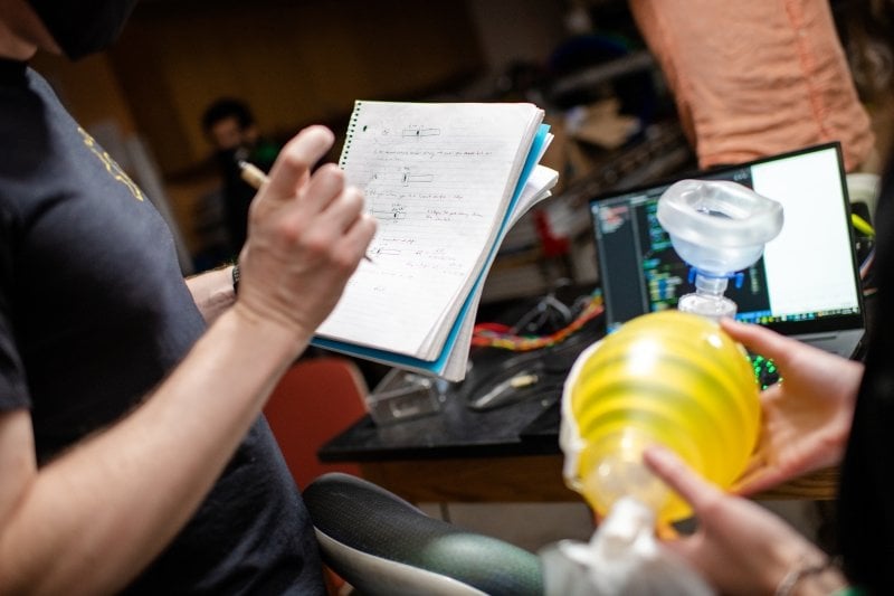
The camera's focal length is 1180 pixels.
1. Guess the length of the lined notebook paper. Reply in plain English.
Estimated 10.0 in.
2. what length is the pen near (259, 180)
Reply in plain English.
It's about 5.3 in long.
3. What distance separates the laptop from the camera? Reply in plain English.
52.4 in.
4. From the camera, how far is the ridged yellow plastic? Reply in plain English.
Roughly 34.0 in from the viewpoint.
5. For my lab report, what is the width of the ridged yellow plastic? Reply in plain English.
Around 5.6 in, I'd say.
6. Which one is farther, camera-wise: the lined notebook paper or the colorful wire bundle? Reply in plain English.
Probably the colorful wire bundle.
7. Estimate depth: the pen near (259, 180). Reply in plain English.
It's roughly 37.9 in from the lens.
